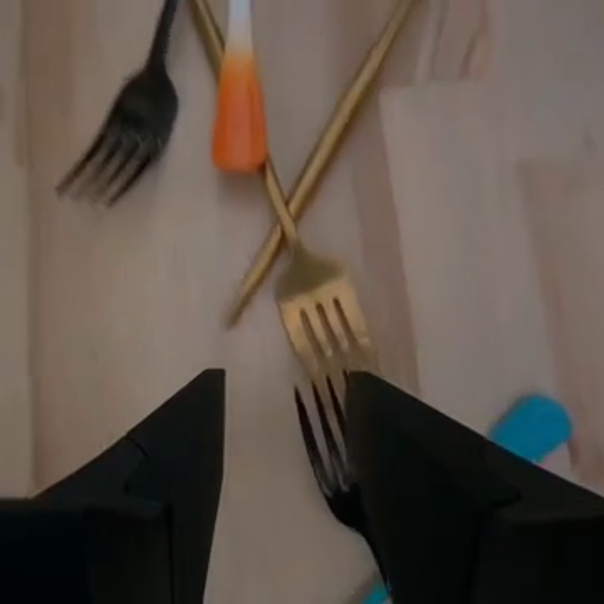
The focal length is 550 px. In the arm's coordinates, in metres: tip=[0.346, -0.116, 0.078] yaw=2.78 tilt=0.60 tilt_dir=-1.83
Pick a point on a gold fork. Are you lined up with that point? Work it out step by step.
Gold fork: at (324, 319)
Spot straight below the gripper: (293, 421)
Error right in the picture ≈ 0.011 m
Error up in the picture ≈ 0.035 m
Picture right, in the arm's axes = (cos(yaw), sin(yaw)) = (cos(2.78), sin(2.78)) = (-0.935, 0.354)
Picture up, in the arm's axes = (-sin(yaw), cos(yaw)) = (-0.354, -0.935)
Move = error right * picture right + error up * picture up = 0.011 * (-0.935, 0.354) + 0.035 * (-0.354, -0.935) = (-0.023, -0.029) m
Target = tip + move = (0.346, -0.116) + (-0.023, -0.029) = (0.323, -0.145) m
Distance to move = sqrt((-0.023)^2 + (-0.029)^2) = 0.037 m
Lined up (within 0.02 m)? 0.037 >= 0.02, so no
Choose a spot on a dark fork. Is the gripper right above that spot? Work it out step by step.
Dark fork: at (329, 453)
Spot straight below the gripper: (293, 421)
Error right in the picture ≈ 0.012 m
Error up in the picture ≈ -0.011 m
Picture right, in the arm's axes = (cos(yaw), sin(yaw)) = (cos(2.78), sin(2.78)) = (-0.935, 0.354)
Picture up, in the arm's axes = (-sin(yaw), cos(yaw)) = (-0.354, -0.935)
Move = error right * picture right + error up * picture up = 0.012 * (-0.935, 0.354) + (-0.011) * (-0.354, -0.935) = (-0.007, 0.015) m
Target = tip + move = (0.346, -0.116) + (-0.007, 0.015) = (0.339, -0.101) m
Distance to move = sqrt((-0.007)^2 + 0.015^2) = 0.017 m
Lined up (within 0.02 m)? 0.017 < 0.02, so yes
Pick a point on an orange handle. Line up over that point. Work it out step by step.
Orange handle: at (239, 114)
Spot straight below the gripper: (293, 421)
Error right in the picture ≈ -0.016 m
Error up in the picture ≈ 0.105 m
Picture right, in the arm's axes = (cos(yaw), sin(yaw)) = (cos(2.78), sin(2.78)) = (-0.935, 0.354)
Picture up, in the arm's axes = (-sin(yaw), cos(yaw)) = (-0.354, -0.935)
Move = error right * picture right + error up * picture up = -0.016 * (-0.935, 0.354) + 0.105 * (-0.354, -0.935) = (-0.022, -0.104) m
Target = tip + move = (0.346, -0.116) + (-0.022, -0.104) = (0.324, -0.220) m
Distance to move = sqrt((-0.022)^2 + (-0.104)^2) = 0.106 m
Lined up before moving (within 0.02 m)? 0.106 >= 0.02, so no
